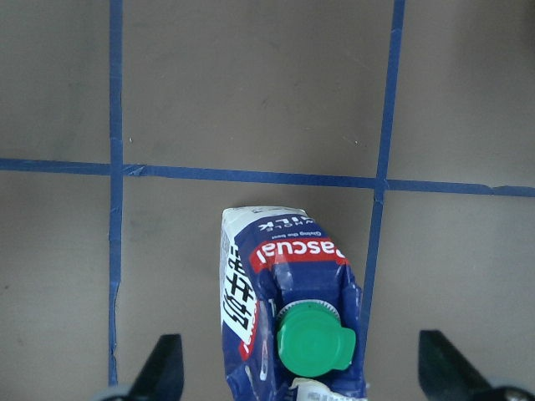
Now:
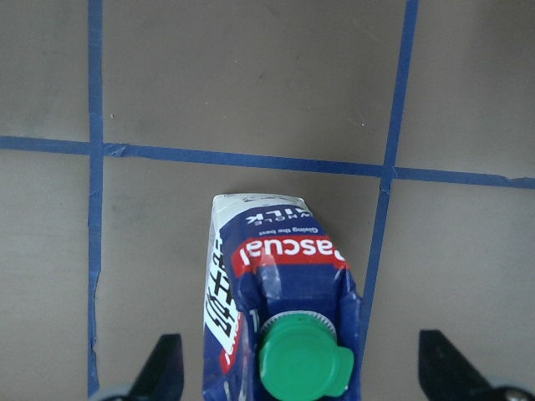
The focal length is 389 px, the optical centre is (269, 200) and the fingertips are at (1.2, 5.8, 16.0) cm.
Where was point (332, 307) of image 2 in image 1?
[336, 296]
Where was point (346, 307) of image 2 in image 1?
[348, 296]
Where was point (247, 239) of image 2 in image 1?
[262, 242]
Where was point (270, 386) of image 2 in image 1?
[287, 362]
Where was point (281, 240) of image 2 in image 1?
[290, 242]
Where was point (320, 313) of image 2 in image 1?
[326, 301]
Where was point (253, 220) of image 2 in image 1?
[265, 227]
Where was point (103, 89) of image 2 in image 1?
[122, 116]
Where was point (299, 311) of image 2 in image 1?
[309, 299]
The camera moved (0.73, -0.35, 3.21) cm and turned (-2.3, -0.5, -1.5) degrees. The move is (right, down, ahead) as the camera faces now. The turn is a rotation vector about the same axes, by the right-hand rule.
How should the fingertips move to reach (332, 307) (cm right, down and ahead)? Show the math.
In image 1: (336, 296)
Lens distortion: small
With the camera's turn undone = (336, 296) rotated by (2.3, 0.5, 1.5) degrees = (337, 281)
Disparity in y = 281 - 307 = -26 px
Pixels from centre = 281 - 200 = 81 px
Depth = (focal length * move down - pixels from centre * move ahead) / disparity = (389 * (-0.35) - 81 * 3.21) / (-26) = (-136.15 - 260.01) / (-26) = -396.16 / (-26) = 15.2 cm
Right of the camera = (x - centre x) * depth / focal length = (332 - 269) * 15.2 / 389 = 2.5 cm
Down from the camera = (y - centre y) * depth / focal length = (307 - 200) * 15.2 / 389 = 4.2 cm
From the fingertips = (right, down, depth) - fingertips = (2.5, 4.2, 15.2) - (1.2, 5.8, 16.0) = (1.3, -1.6, -0.8) cm
Between the fingers? maybe
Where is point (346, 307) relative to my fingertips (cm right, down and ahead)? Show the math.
In image 1: (348, 296)
Lens distortion: small
With the camera's turn undone = (348, 296) rotated by (2.3, 0.5, 1.5) degrees = (348, 282)
Disparity in y = 282 - 307 = -25 px
Pixels from centre = 282 - 200 = 82 px
Depth = (focal length * move down - pixels from centre * move ahead) / disparity = (389 * (-0.35) - 82 * 3.21) / (-25) = (-136.15 - 263.22) / (-25) = -399.37 / (-25) = 16.0 cm
Right of the camera = (x - centre x) * depth / focal length = (346 - 269) * 16.0 / 389 = 3.2 cm
Down from the camera = (y - centre y) * depth / focal length = (307 - 200) * 16.0 / 389 = 4.4 cm
From the fingertips = (right, down, depth) - fingertips = (3.2, 4.4, 16.0) - (1.2, 5.8, 16.0) = (2.0, -1.4, 0.0) cm
Between the fingers? maybe
